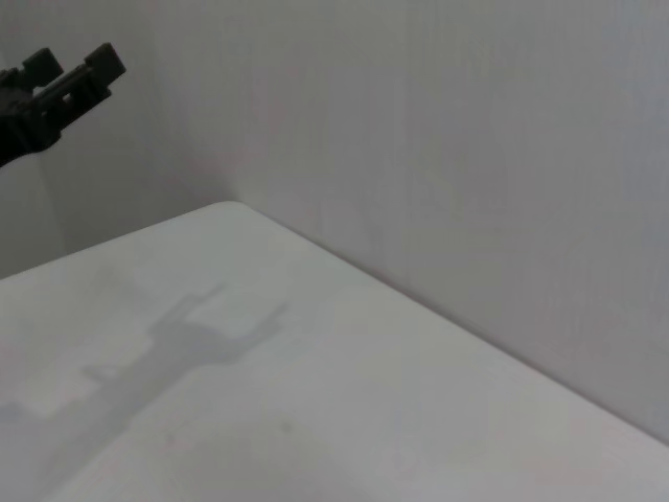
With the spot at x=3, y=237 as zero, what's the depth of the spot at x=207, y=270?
-744 mm.
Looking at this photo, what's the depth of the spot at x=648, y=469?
398 mm.
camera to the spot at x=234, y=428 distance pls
438 mm.
